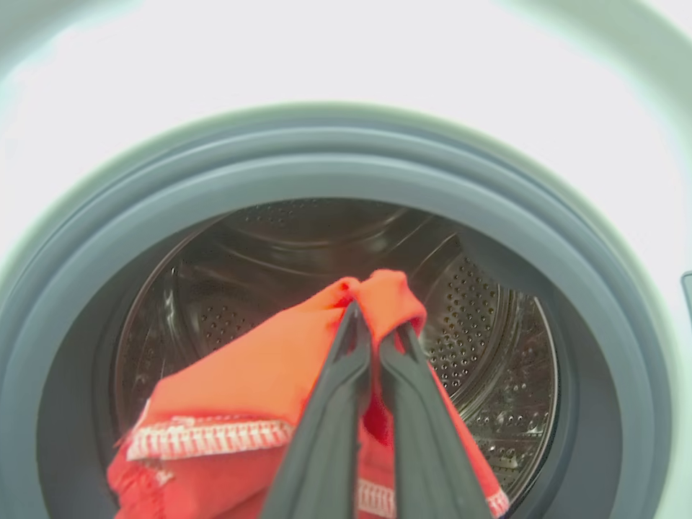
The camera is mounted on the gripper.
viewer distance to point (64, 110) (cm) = 13
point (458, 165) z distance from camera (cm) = 12
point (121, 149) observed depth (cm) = 13
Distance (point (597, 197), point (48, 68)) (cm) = 20
